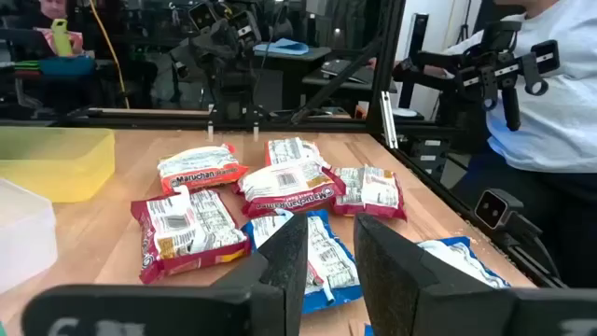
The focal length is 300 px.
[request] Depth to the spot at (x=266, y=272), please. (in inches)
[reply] 2.5 inches
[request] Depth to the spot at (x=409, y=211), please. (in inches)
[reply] 18.3 inches
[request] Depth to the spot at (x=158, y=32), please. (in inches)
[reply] 116.8 inches
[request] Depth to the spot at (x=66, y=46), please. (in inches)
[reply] 77.0 inches
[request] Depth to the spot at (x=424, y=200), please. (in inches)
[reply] 19.7 inches
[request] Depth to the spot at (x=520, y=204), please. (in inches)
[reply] 15.7 inches
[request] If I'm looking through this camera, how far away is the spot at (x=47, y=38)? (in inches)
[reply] 73.3 inches
